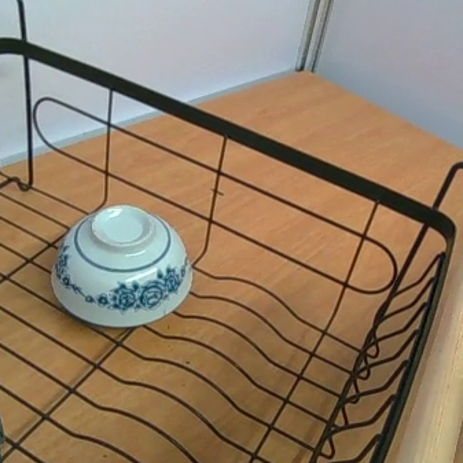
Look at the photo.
Grasp planning: width of the blue-and-white patterned bowl? (Unit: inches) Format: JSON
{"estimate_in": 4.4}
Depth to the dish rack, please. (Unit: inches) Format: JSON
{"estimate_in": 14.9}
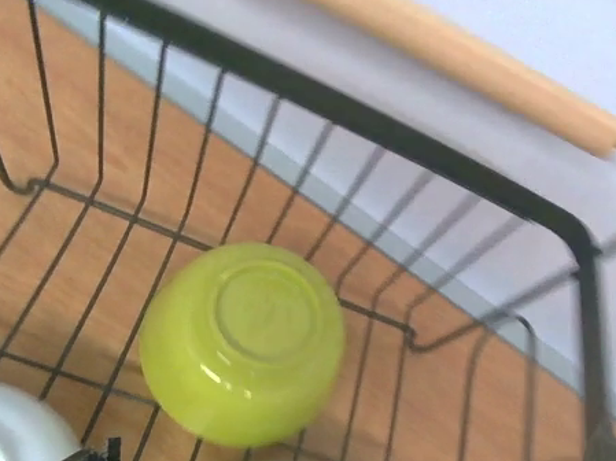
Grasp planning: width of the glossy yellow-green bowl? (Unit: inches) Format: JSON
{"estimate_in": 4.1}
Depth to the glossy yellow-green bowl, please. (Unit: inches) Format: JSON
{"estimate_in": 10.2}
